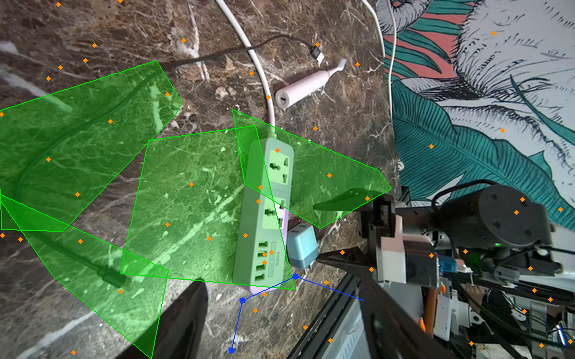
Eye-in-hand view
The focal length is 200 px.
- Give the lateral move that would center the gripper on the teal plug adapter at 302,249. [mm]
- right: 25 millimeters
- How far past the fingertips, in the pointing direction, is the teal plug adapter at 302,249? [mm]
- about 128 millimeters
